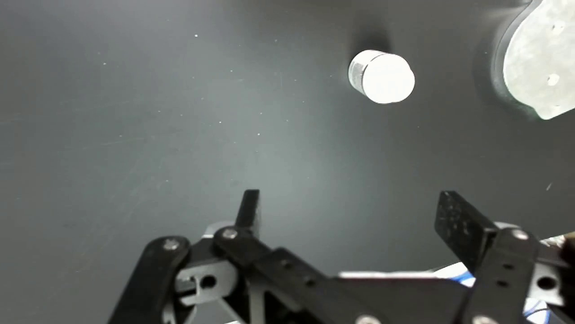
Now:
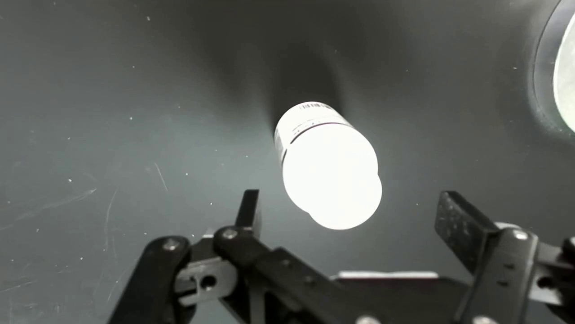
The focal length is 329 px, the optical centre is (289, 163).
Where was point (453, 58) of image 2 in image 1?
[453, 42]
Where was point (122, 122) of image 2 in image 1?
[269, 42]
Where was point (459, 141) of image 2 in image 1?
[448, 92]
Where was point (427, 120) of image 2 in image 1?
[433, 76]
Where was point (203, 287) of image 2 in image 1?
on the gripper
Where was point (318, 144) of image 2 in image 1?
[384, 62]
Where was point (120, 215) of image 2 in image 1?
[249, 99]
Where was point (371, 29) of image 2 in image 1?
[412, 16]
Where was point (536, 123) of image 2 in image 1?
[493, 90]
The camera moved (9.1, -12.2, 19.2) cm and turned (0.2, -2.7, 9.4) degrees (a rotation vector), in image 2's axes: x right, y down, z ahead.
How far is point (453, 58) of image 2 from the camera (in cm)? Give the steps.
Same point in image 1: (453, 42)
Lens distortion: small
With the camera's turn undone = (453, 42) rotated by (-0.2, 2.7, -9.4) degrees = (450, 13)
Parallax in y = 13 - 58 = -45 px
Pixels from centre = 13 - 163 = -150 px
Depth = (focal length * move down - pixels from centre * move ahead) / parallax = (329 * (-12.2) - (-150) * 19.2) / (-45) = (-4013.8 - (-2880)) / (-45) = -1133.8 / (-45) = 25.2 cm
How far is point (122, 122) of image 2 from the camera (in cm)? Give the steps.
Same point in image 1: (269, 42)
Lens distortion: small
With the camera's turn undone = (269, 42) rotated by (-0.2, 2.7, -9.4) degrees = (265, 47)
Parallax in x = 265 - 122 = 143 px
Pixels from centre = 265 - 289 = -24 px
Depth = (focal length * move right - pixels from centre * move ahead) / parallax = (329 * 9.1 - (-24) * 19.2) / 143 = (2993.9 - (-460.8)) / 143 = 3454.7 / 143 = 24.2 cm
